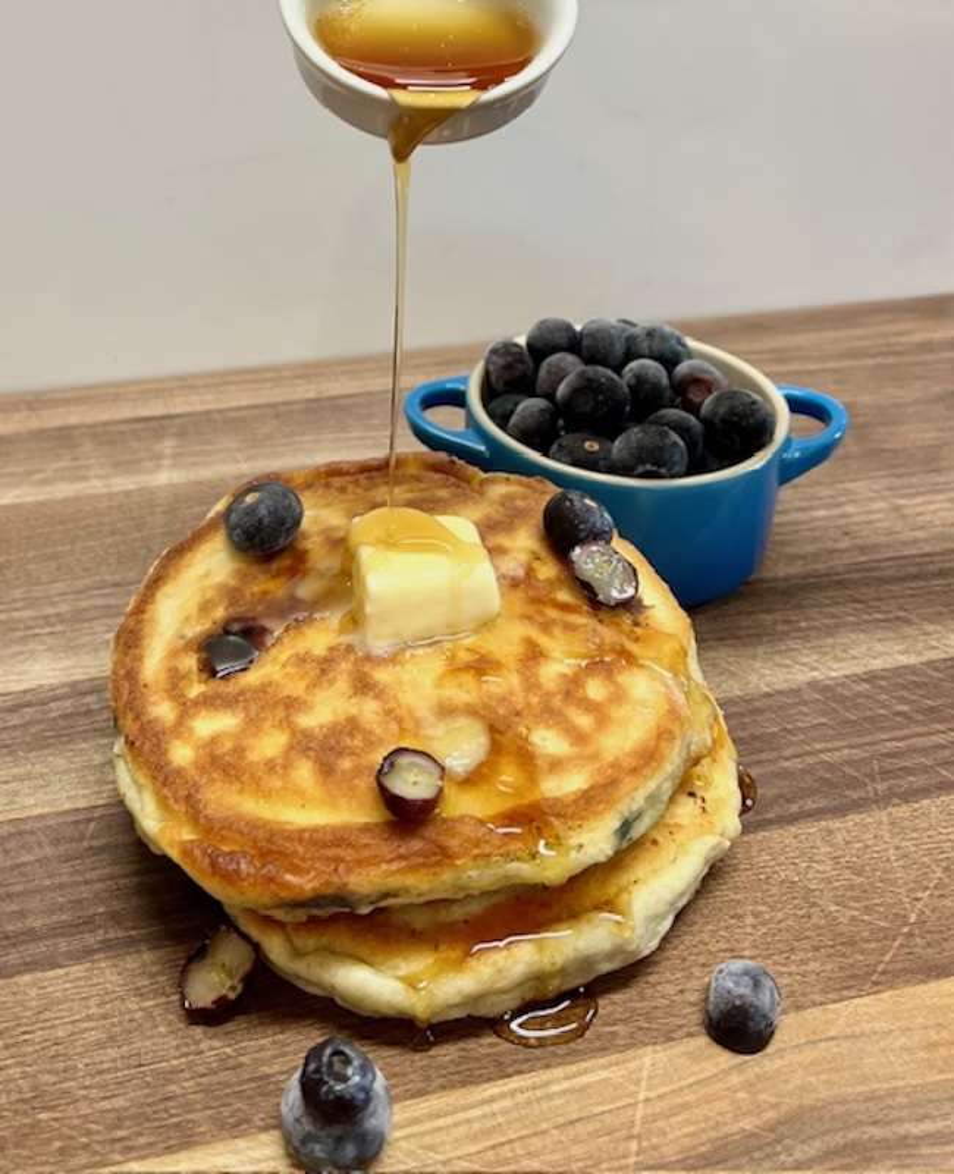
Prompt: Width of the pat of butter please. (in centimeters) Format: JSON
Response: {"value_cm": 3}

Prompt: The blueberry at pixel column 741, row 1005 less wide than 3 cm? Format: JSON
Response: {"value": true}

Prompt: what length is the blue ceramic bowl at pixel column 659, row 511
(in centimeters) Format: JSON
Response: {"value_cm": 11}

